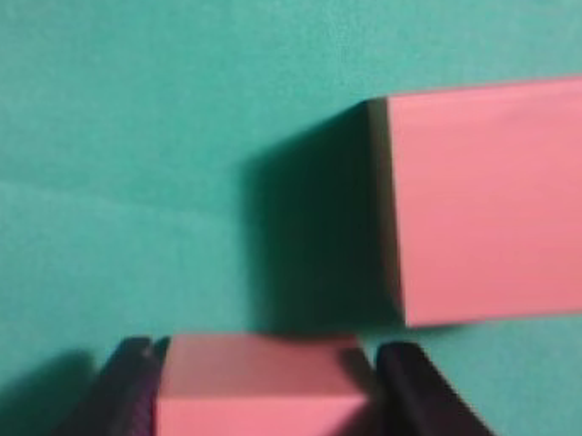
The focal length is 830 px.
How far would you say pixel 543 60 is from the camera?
0.440 feet

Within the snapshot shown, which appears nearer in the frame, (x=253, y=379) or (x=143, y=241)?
(x=253, y=379)

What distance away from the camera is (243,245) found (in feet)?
0.46

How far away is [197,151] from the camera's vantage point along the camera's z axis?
137mm

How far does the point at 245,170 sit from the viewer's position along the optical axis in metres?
0.14

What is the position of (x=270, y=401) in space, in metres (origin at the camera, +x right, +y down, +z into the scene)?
(-0.003, 0.023, 0.109)

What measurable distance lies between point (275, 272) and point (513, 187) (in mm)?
46

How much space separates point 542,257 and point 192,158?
58 millimetres

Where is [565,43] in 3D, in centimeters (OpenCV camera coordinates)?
(4.4, -2.8, 13.4)

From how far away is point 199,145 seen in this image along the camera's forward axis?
137 mm

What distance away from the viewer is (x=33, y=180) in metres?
0.14

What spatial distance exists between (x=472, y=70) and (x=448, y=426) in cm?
6.3

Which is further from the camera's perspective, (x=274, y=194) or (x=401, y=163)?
(x=274, y=194)

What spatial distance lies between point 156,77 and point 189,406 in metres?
0.06

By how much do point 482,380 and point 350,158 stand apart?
0.140 feet

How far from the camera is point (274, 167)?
13.7cm

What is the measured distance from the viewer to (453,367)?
0.463 ft

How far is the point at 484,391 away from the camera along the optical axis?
5.57 inches

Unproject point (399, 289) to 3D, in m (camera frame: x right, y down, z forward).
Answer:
(0.015, 0.010, 0.113)

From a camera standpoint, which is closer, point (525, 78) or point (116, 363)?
point (116, 363)

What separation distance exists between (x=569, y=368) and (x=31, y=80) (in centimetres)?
10.0
